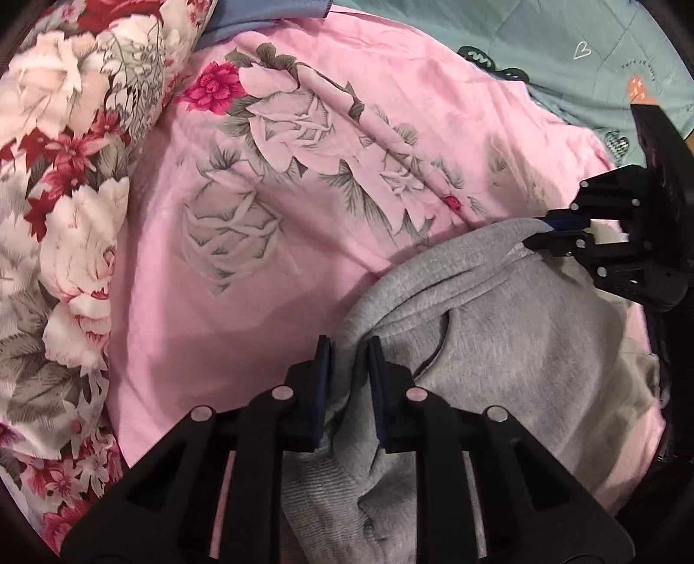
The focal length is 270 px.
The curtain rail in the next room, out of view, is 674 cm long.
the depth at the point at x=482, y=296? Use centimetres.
15.6 centimetres.

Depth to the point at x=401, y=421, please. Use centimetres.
6.9 centimetres.

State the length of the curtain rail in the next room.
The curtain rail in the next room is 674 cm long.

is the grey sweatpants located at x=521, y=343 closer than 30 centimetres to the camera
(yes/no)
Yes.

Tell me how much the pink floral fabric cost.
The photo doesn't show what the pink floral fabric cost, so I can't tell.

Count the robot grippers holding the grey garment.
Two grippers

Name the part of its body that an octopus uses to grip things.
An octopus grips things with the suckers on its arms.

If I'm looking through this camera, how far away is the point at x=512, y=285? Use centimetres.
16.8 centimetres.

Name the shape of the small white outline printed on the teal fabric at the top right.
A heart

